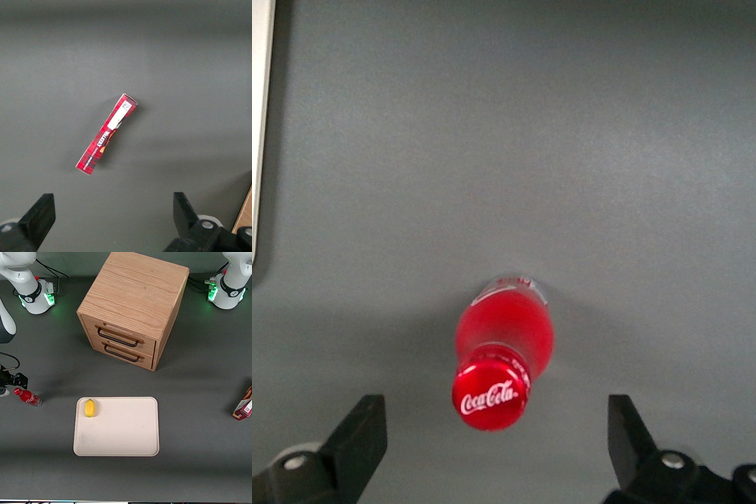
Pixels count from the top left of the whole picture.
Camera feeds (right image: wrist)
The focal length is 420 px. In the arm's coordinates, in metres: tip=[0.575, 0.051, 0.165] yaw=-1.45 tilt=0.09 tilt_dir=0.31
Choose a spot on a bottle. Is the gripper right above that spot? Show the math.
Bottle: at (500, 355)
Where the gripper would land: (491, 405)
Offset right in the picture ≈ 0.004 m
Offset up in the picture ≈ 0.020 m
Picture right, in the arm's axes = (cos(yaw), sin(yaw)) = (cos(-1.45), sin(-1.45)) = (0.121, -0.993)
Picture up, in the arm's axes = (-sin(yaw), cos(yaw)) = (0.993, 0.121)
Move = offset right × picture right + offset up × picture up = 0.004 × (0.121, -0.993) + 0.020 × (0.993, 0.121) = (0.020, -0.002) m
New position = tip + move = (0.575, 0.051) + (0.020, -0.002) = (0.595, 0.049) m
Length of the move = √(0.020² + (-0.002)²) = 0.02010 m
Lined up (within 0.02 m)? 0.02010 ≥ 0.02, so no
